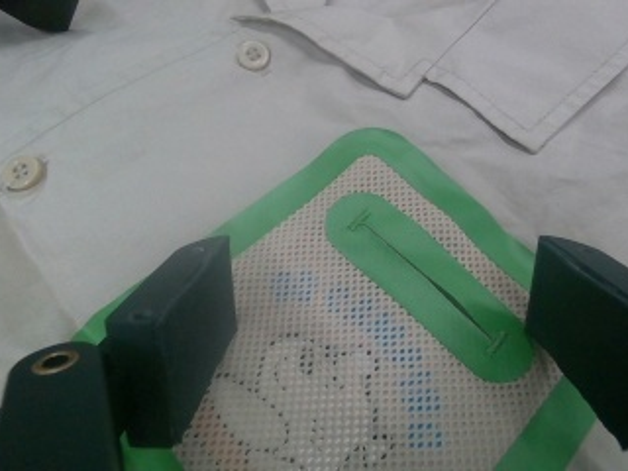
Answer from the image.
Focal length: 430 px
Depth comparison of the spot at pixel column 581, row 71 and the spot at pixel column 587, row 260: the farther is the spot at pixel column 581, row 71.
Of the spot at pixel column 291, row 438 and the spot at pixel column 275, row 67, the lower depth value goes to the spot at pixel column 291, row 438.
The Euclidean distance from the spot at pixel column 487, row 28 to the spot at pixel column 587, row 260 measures 102 millimetres.
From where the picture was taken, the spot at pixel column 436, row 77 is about 133 millimetres away.
